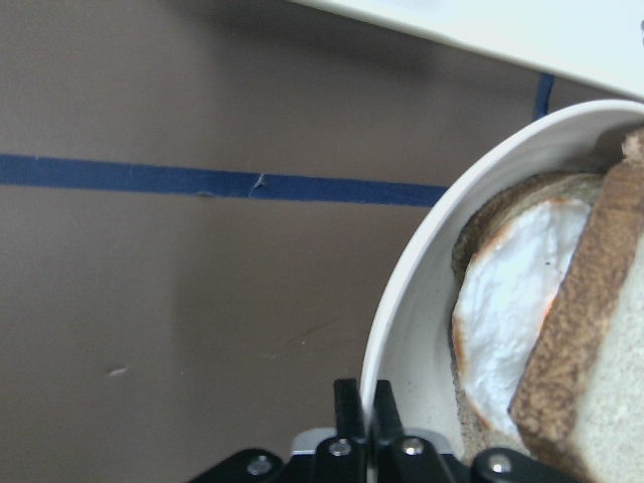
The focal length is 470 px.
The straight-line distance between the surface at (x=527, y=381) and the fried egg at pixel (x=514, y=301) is three centimetres.
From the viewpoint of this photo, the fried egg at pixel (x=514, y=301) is seventeen centimetres away.
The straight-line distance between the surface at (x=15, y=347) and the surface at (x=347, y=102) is fifteen centimetres.
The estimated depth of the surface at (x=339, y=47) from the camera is nineteen centimetres.
